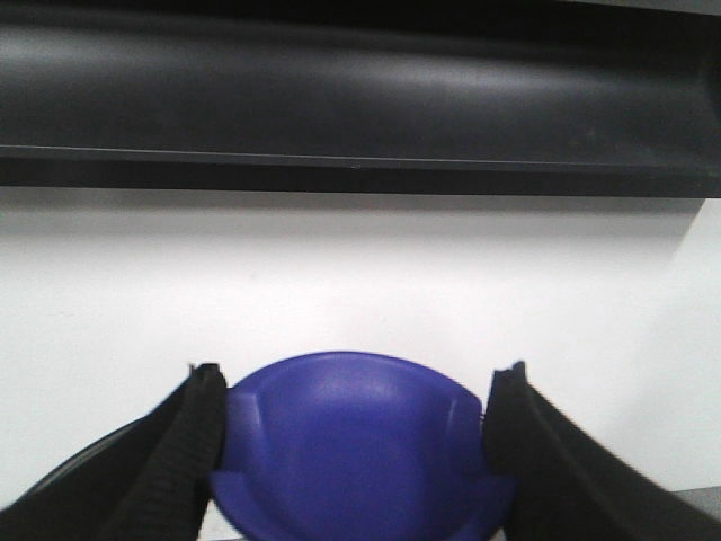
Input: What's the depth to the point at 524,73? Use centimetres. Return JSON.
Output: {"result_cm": 37.6}
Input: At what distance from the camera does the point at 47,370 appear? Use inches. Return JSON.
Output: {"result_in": 15.8}
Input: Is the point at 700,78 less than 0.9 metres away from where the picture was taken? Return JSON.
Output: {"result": true}
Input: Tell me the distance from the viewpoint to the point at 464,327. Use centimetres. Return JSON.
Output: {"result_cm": 45.5}
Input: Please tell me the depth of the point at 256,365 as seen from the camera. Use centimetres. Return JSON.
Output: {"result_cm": 43.0}
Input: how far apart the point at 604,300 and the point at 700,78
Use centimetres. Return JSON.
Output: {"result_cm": 18.4}
